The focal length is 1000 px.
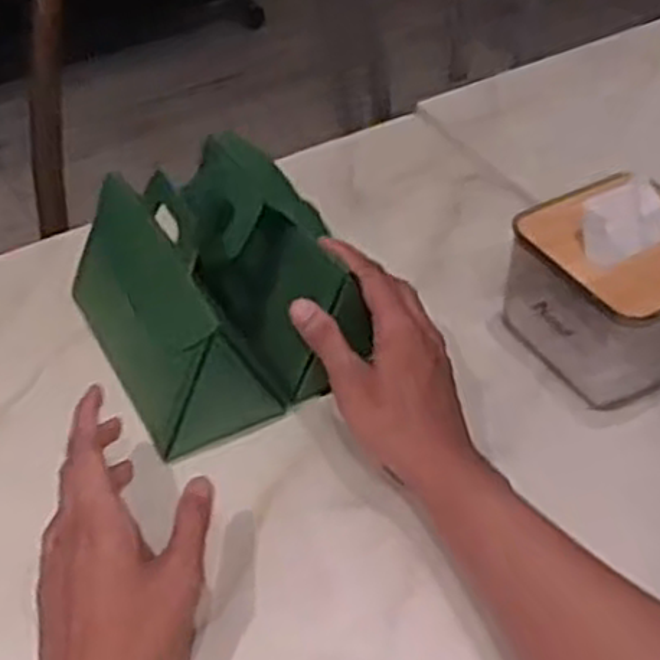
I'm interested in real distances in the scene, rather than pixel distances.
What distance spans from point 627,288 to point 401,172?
0.875 ft

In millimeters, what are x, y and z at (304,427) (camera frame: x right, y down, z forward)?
(-16, 60, 623)

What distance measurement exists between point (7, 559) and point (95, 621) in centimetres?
13.2

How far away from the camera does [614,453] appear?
1.970ft

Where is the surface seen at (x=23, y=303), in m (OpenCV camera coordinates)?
(-0.216, -0.019, 0.694)

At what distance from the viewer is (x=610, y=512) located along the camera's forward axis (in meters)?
0.573

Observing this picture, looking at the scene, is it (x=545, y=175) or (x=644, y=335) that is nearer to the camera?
(x=644, y=335)

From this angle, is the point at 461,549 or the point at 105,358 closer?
the point at 461,549

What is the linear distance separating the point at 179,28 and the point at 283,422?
1.867 metres

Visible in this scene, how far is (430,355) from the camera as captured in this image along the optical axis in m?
0.581

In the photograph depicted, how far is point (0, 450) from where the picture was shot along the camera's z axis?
61.4 centimetres

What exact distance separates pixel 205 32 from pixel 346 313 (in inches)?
73.80

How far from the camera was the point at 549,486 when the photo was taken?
58.7cm

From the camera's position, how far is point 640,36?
37.31 inches

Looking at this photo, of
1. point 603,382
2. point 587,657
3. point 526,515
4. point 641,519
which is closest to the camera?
point 587,657

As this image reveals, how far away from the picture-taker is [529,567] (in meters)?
0.496

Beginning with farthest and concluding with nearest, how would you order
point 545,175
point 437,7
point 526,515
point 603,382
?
point 437,7 → point 545,175 → point 603,382 → point 526,515

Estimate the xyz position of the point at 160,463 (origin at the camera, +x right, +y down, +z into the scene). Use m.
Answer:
(-0.102, 0.080, 0.602)

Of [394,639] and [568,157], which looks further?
[568,157]

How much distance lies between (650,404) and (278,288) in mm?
242

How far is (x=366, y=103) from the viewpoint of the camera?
4.154ft

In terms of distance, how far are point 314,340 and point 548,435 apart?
155mm

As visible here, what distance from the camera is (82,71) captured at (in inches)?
87.58
